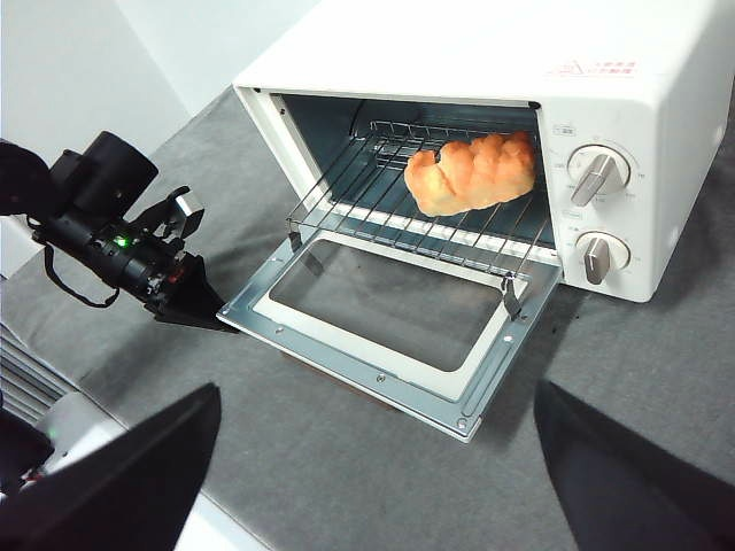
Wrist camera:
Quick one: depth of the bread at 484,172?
41.1 centimeters
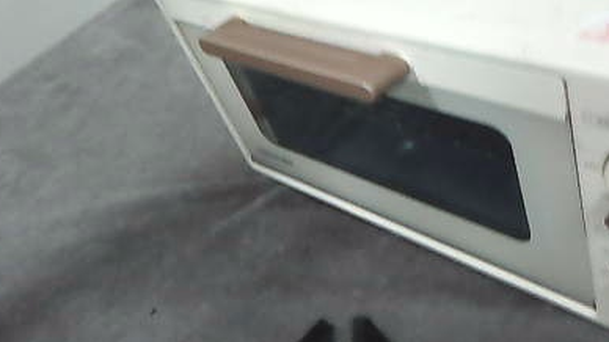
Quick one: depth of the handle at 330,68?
34.3 centimeters
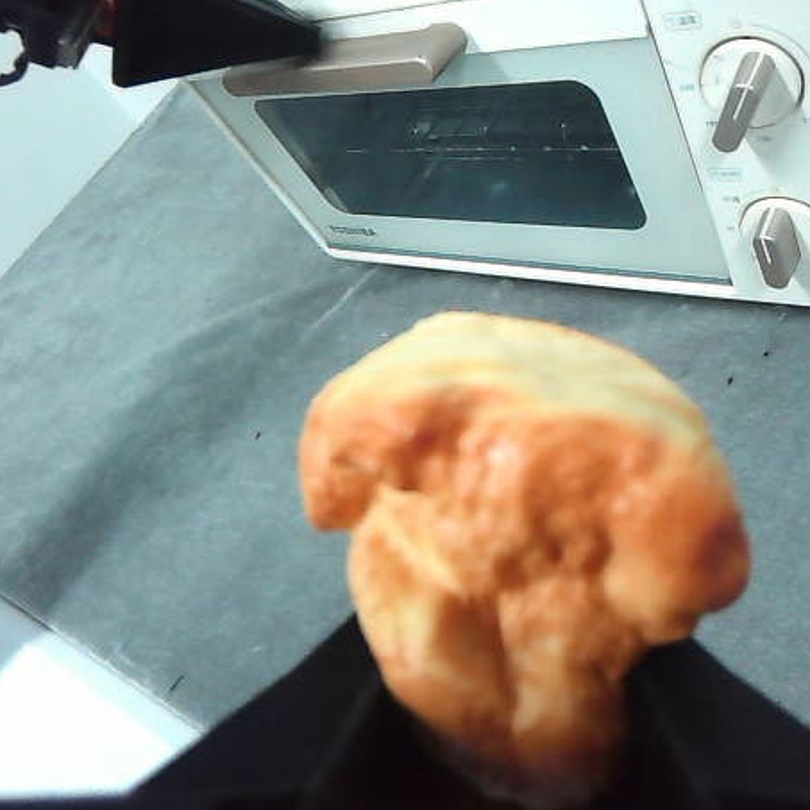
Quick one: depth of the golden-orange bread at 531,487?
7.7 centimeters
